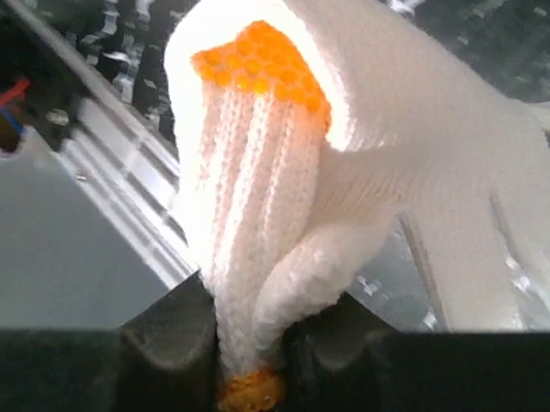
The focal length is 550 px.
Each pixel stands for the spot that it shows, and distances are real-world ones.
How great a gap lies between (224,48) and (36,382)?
7.1 cm

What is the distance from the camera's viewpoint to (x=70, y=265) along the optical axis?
48.9cm

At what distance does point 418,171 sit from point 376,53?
2.6 centimetres

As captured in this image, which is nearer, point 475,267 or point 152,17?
point 475,267

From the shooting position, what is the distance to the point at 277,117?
0.296ft

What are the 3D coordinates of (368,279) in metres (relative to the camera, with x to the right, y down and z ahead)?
(0.053, 0.041, 0.318)

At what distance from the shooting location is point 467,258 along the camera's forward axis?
117 mm

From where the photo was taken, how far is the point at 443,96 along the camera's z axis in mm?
109

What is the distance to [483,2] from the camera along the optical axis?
9.73 inches

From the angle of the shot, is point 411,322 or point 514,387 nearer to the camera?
point 514,387

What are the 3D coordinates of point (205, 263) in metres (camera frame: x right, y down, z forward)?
(-0.012, 0.009, 0.092)

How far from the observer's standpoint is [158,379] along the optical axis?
4.0cm

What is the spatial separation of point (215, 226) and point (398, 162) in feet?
0.124

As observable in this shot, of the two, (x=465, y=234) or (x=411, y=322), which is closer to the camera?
(x=465, y=234)

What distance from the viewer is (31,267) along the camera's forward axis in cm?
53.1

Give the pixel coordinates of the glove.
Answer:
(382, 131)

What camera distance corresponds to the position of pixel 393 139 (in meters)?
0.101

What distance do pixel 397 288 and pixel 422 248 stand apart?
203 mm
